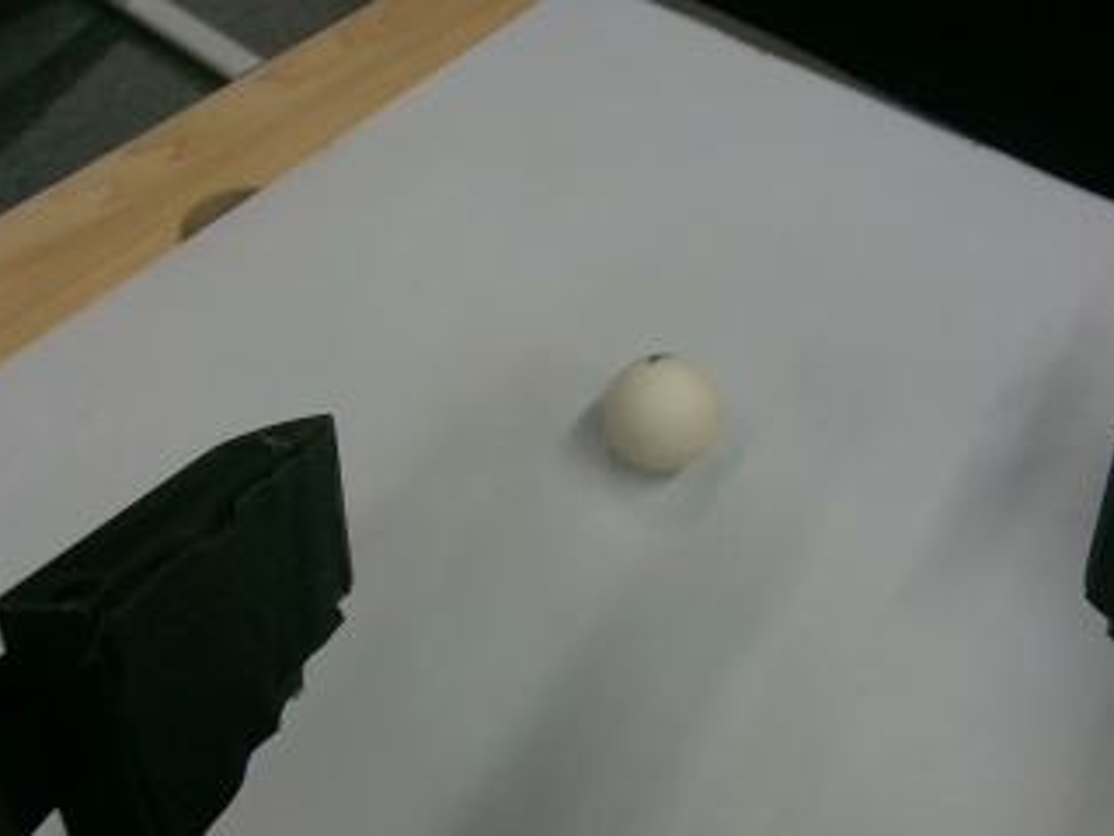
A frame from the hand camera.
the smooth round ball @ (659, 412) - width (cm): 4.2
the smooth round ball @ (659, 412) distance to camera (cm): 24.5
